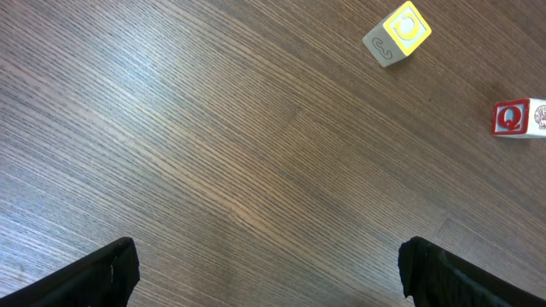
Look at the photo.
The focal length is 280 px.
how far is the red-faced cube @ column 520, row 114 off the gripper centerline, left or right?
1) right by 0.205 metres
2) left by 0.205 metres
1

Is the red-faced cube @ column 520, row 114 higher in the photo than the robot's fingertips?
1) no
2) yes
2

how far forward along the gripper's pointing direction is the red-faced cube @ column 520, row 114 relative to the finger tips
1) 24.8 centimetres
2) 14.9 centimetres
2

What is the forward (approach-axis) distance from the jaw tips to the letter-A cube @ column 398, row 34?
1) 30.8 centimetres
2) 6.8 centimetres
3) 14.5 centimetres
3

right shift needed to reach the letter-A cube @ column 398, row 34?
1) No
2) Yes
2

